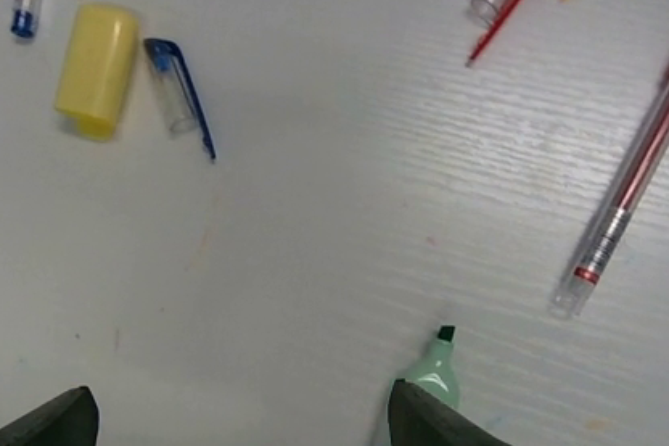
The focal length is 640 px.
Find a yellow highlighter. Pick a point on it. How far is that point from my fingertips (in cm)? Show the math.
Where the fingertips would meet: pixel (241, 401), depth ≈ 14.9 cm
Yellow highlighter: pixel (105, 36), depth ≈ 22.4 cm
Ahead = object depth - fingertip depth = 22.4 - 14.9 = 7.5 cm
Right of the fingertips ≈ -5.1 cm
Down from the fingertips ≈ -11.9 cm
Straight-line distance = √(ahead² + right² + down²) = √(7.5² + (-5.1)² + (-11.9)²) = 15.0 cm
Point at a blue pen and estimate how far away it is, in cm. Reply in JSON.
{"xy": [180, 100], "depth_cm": 23.4}
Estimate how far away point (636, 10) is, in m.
0.208
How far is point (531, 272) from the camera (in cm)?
21.5
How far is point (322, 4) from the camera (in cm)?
22.5
